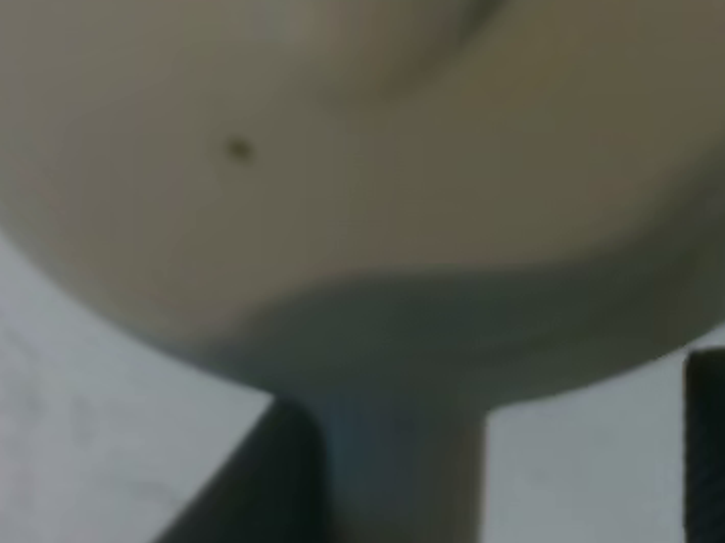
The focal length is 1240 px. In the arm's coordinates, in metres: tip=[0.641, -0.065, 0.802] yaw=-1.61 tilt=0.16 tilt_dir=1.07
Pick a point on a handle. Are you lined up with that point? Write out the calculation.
Handle: pixel (401, 490)
Spot straight below the gripper: (487, 411)
Error right in the image: about -0.006 m
Error up in the image: about 0.002 m
Image right, in the arm's axes = (cos(yaw), sin(yaw)) = (cos(-1.61), sin(-1.61)) = (-0.039, -0.999)
Image up, in the arm's axes = (-sin(yaw), cos(yaw)) = (0.999, -0.039)
Move = error right * image right + error up * image up = -0.006 * (-0.039, -0.999) + 0.002 * (0.999, -0.039) = (0.002, 0.006) m
Goal = tip + move = (0.641, -0.065) + (0.002, 0.006) = (0.643, -0.059) m
Length of the move = sqrt(0.002^2 + 0.006^2) = 0.006 m
Lined up (within 0.02 m)? 0.006 < 0.02, so yes
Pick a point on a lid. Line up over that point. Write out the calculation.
Lid: pixel (378, 1)
Spot straight below the gripper: (487, 411)
Error right in the image: about -0.008 m
Error up in the image: about 0.044 m
Image right, in the arm's axes = (cos(yaw), sin(yaw)) = (cos(-1.61), sin(-1.61)) = (-0.039, -0.999)
Image up, in the arm's axes = (-sin(yaw), cos(yaw)) = (0.999, -0.039)
Move = error right * image right + error up * image up = -0.008 * (-0.039, -0.999) + 0.044 * (0.999, -0.039) = (0.044, 0.006) m
Goal = tip + move = (0.641, -0.065) + (0.044, 0.006) = (0.685, -0.059) m
Length of the move = sqrt(0.044^2 + 0.006^2) = 0.044 m
Lined up before the move (within 0.02 m)? 0.044 >= 0.02, so no
